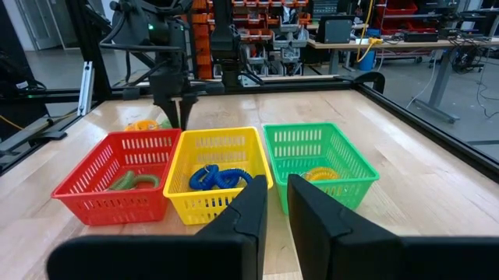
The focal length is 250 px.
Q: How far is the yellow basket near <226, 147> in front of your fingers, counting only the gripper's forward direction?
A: Close to 26.0 cm.
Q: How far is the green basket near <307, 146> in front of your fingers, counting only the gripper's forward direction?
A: Close to 27.2 cm.
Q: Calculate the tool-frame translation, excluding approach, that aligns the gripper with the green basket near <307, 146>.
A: To center the green basket near <307, 146> on the tool axis, the gripper moves 7.6 cm to the right and 8.9 cm down.
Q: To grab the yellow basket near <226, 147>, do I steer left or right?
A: That's left.
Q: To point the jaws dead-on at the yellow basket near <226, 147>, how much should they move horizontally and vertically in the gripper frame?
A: You'd move 4.9 cm to the left and 8.6 cm down.
